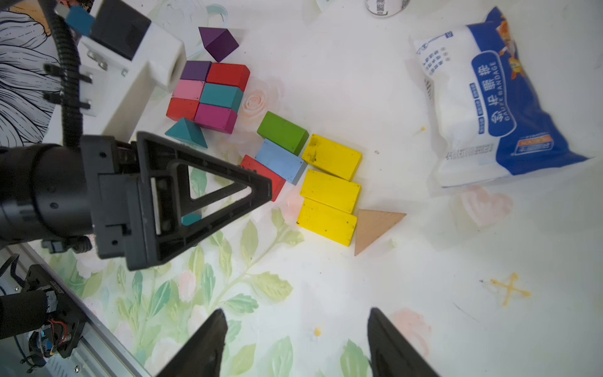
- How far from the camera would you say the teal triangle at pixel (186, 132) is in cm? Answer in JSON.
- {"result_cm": 29}
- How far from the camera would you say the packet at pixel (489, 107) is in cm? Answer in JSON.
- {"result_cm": 17}
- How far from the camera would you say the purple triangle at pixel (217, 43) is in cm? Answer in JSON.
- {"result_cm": 30}
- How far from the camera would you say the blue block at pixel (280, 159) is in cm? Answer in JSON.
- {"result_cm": 25}
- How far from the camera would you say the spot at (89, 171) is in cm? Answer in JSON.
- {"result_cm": 11}
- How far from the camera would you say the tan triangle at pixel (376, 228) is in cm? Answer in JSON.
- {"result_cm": 19}
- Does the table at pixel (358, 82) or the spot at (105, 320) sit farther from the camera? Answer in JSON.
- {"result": "spot at (105, 320)"}
